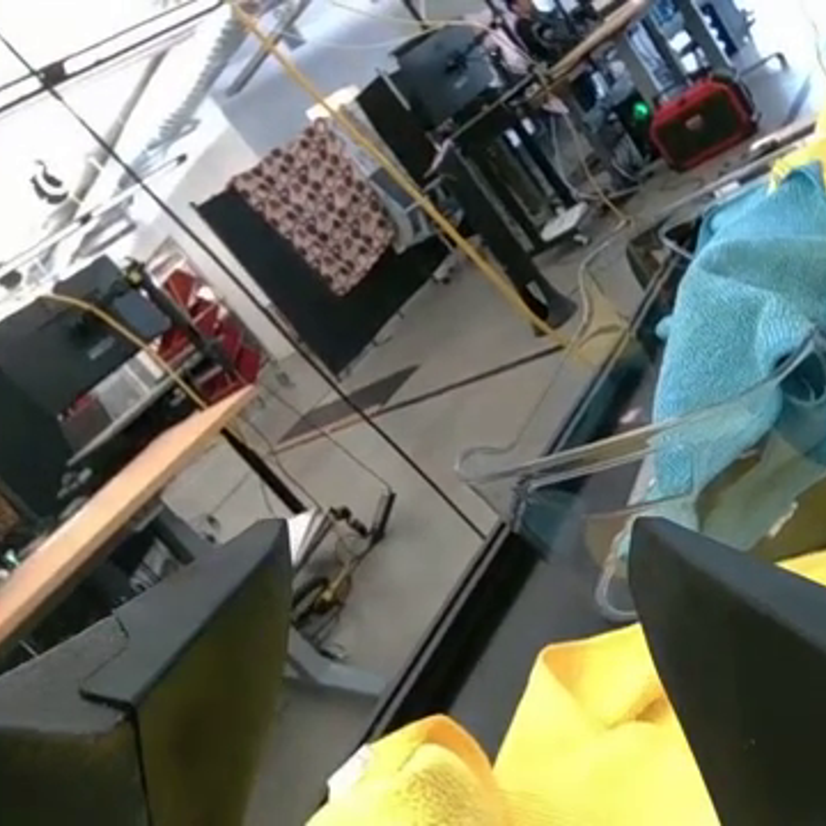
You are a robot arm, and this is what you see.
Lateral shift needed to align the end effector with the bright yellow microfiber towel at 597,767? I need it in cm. Right 5.3 cm.
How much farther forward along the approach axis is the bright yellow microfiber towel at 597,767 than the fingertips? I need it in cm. ~10.0 cm.
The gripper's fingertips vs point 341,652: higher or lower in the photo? Higher.
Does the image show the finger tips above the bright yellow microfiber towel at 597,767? Yes.
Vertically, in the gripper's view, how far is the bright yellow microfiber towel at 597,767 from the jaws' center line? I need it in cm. Down 14.2 cm.
